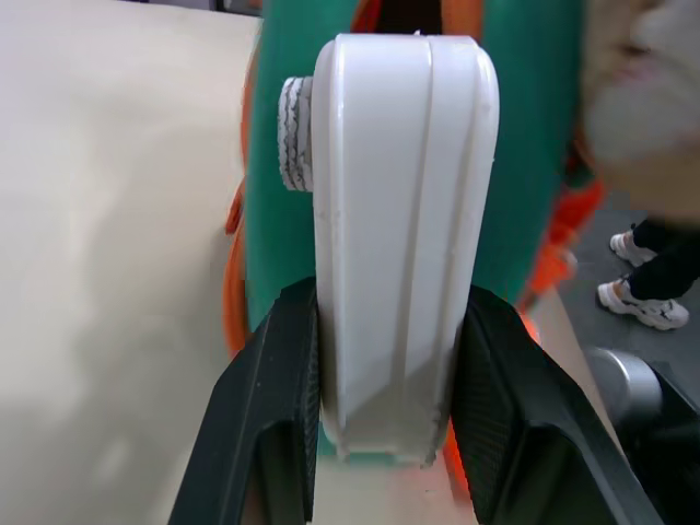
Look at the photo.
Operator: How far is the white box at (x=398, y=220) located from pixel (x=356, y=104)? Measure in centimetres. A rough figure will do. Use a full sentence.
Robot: The white box at (x=398, y=220) and pixel (x=356, y=104) are 2 cm apart.
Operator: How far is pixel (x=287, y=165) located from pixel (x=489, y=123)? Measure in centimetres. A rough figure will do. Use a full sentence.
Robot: Pixel (x=287, y=165) and pixel (x=489, y=123) are 4 cm apart.
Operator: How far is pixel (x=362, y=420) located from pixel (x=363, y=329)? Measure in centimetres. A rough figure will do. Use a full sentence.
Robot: Pixel (x=362, y=420) and pixel (x=363, y=329) are 2 cm apart.
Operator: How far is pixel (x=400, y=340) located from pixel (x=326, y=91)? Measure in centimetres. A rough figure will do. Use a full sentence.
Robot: Pixel (x=400, y=340) and pixel (x=326, y=91) are 4 cm apart.
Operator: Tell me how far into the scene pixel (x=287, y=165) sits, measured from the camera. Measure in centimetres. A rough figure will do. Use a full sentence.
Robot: The camera is separated from pixel (x=287, y=165) by 8 cm.
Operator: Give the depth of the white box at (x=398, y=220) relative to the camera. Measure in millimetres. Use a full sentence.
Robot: The white box at (x=398, y=220) lies at roughly 70 mm from the camera.
